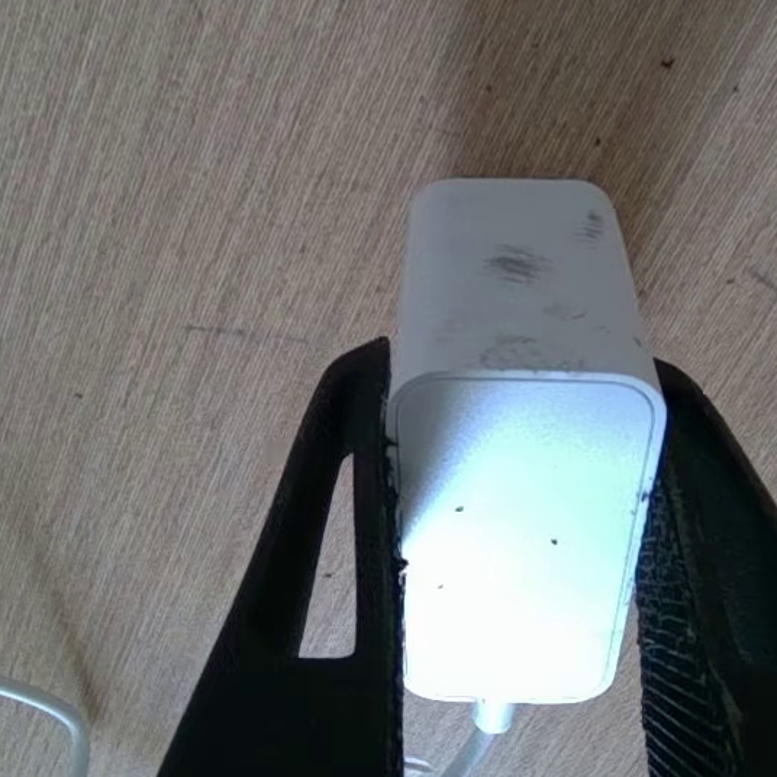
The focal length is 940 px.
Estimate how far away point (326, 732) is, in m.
0.08
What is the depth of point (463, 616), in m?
0.12
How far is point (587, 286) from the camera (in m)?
0.11
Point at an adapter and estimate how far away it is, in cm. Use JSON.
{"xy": [510, 521], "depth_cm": 10.9}
